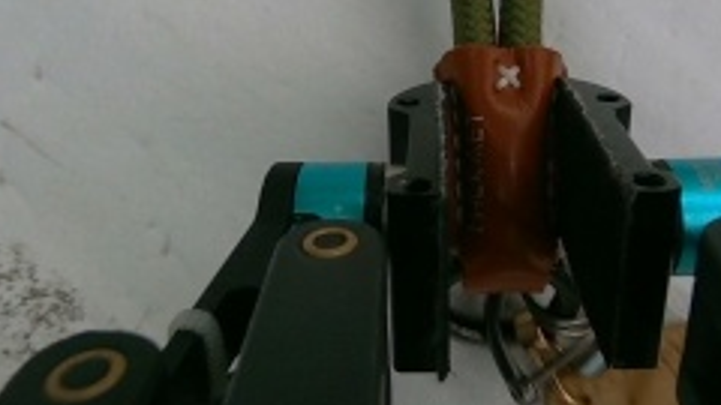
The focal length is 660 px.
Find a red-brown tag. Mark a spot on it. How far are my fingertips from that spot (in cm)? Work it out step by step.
Where the fingertips would meet: at (486, 151), depth: about 11.2 cm
Red-brown tag: at (500, 79), depth: about 9.1 cm
Forward = object depth - fingertip depth = 9.1 - 11.2 = -2.1 cm
Right of the fingertips: about 0.0 cm
Down from the fingertips: about -1.1 cm
Total distance = sqrt(forward^2 + right^2 + down^2) = sqrt((-2.1)^2 + 0.0^2 + (-1.1)^2) = 2.4 cm
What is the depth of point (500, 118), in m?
0.09
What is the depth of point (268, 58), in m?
0.13
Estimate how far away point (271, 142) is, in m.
0.12
